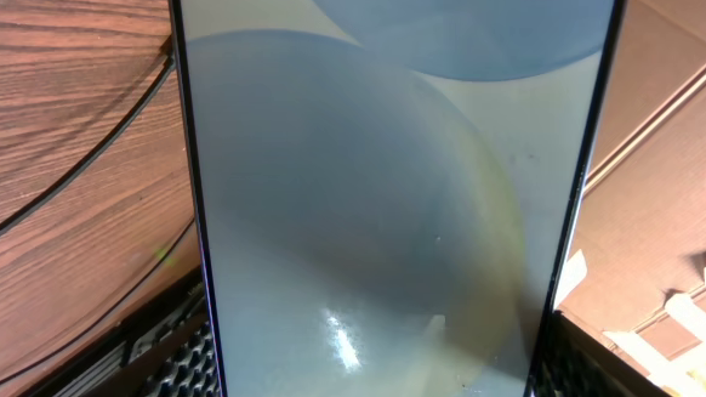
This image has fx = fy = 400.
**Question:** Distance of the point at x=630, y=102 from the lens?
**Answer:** 27.3 inches

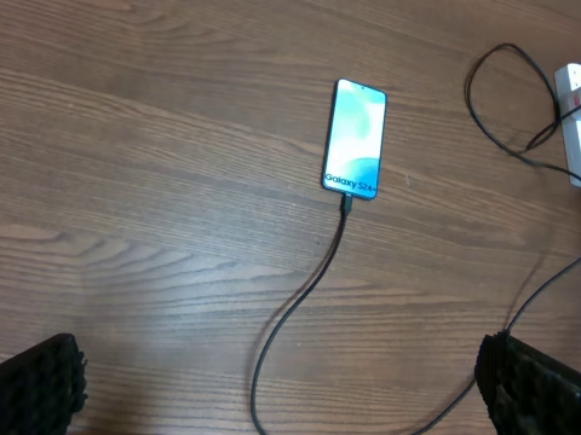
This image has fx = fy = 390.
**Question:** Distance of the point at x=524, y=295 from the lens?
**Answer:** 22.3 inches

